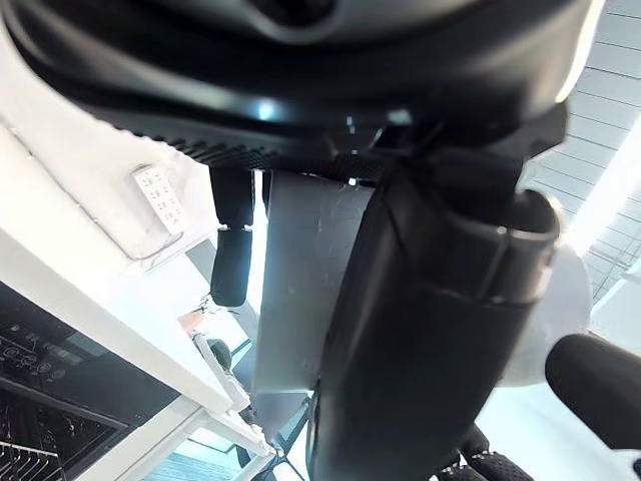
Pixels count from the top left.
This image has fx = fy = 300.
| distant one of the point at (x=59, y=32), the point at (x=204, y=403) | the point at (x=204, y=403) |
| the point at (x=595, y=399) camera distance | 8.3cm |
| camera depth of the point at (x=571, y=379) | 8.9cm |
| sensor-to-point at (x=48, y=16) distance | 3.8cm |
